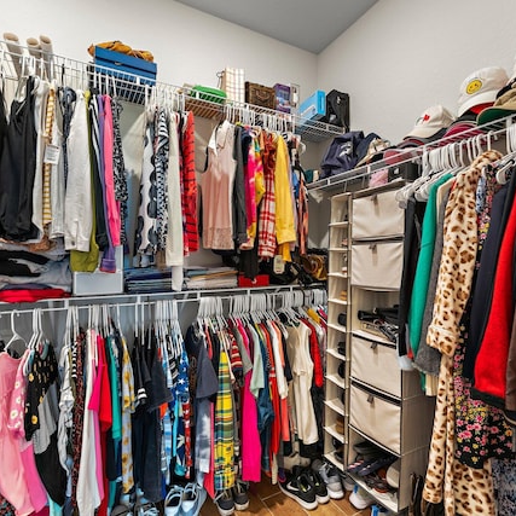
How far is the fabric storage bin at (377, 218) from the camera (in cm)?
152.3
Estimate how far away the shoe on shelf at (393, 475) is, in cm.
147.8
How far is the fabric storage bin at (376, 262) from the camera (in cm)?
150.1
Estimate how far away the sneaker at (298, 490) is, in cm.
175.4
